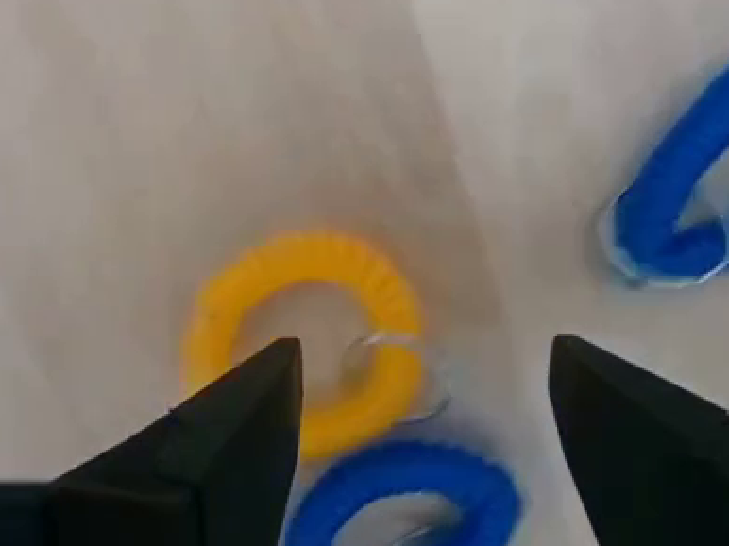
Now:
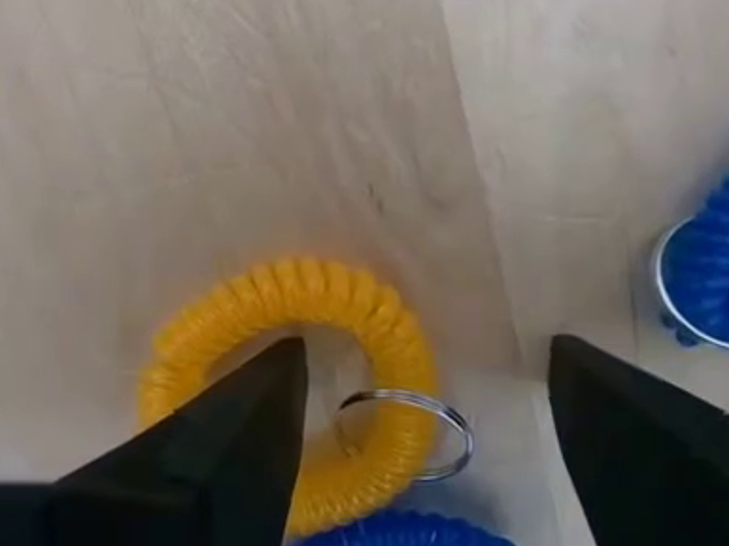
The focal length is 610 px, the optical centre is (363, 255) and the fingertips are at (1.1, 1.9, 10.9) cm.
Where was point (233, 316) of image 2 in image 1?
[258, 278]
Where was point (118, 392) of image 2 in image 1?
[167, 342]
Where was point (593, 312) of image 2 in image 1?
[557, 266]
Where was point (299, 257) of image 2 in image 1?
[313, 231]
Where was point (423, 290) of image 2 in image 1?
[416, 253]
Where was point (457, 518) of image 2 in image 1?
[457, 447]
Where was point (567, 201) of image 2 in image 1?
[528, 176]
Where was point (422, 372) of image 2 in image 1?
[412, 322]
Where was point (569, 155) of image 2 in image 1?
[527, 139]
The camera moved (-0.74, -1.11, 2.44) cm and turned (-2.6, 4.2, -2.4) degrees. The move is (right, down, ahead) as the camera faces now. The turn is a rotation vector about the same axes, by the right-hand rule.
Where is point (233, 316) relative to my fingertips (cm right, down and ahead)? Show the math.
Same point in image 1: (258, 278)
Lens distortion: small
With the camera's turn undone = (258, 278) rotated by (2.6, -4.2, 2.4) degrees = (211, 245)
Disparity in y = 245 - 316 = -71 px
Pixels from centre = 245 - 255 = -10 px
Depth = (focal length · move down - pixels from centre · move ahead) / disparity = (610 · (-1.11) - (-10) · 2.44) / (-71) = (-677.1 - (-24.4)) / (-71) = -652.7 / (-71) = 9.2 cm
Right of the camera = (x - centre x) · depth / focal length = (233 - 363) · 9.2 / 610 = -2.0 cm
Down from the camera = (y - centre y) · depth / focal length = (316 - 255) · 9.2 / 610 = 0.9 cm
Offset = (right, down, depth) - fingertips = (-2.0, 0.9, 9.2) - (1.1, 1.9, 10.9) = (-3.1, -1.0, -1.7) cm
Would closing now pinch that exact spot? maybe
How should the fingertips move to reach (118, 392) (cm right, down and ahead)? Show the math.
Same point in image 1: (167, 342)
Lens distortion: small
With the camera's turn undone = (167, 342) rotated by (2.6, -4.2, 2.4) degrees = (115, 306)
Disparity in y = 306 - 392 = -86 px
Pixels from centre = 306 - 255 = 51 px
Depth = (focal length · move down - pixels from centre · move ahead) / disparity = (610 · (-1.11) - 51 · 2.44) / (-86) = (-677.1 - 124.44) / (-86) = -801.54 / (-86) = 9.3 cm
Right of the camera = (x - centre x) · depth / focal length = (118 - 363) · 9.3 / 610 = -3.7 cm
Down from the camera = (y - centre y) · depth / focal length = (392 - 255) · 9.3 / 610 = 2.1 cm
Offset = (right, down, depth) - fingertips = (-3.7, 2.1, 9.3) - (1.1, 1.9, 10.9) = (-4.8, 0.2, -1.6) cm
Would closing now pinch that exact spot? maybe
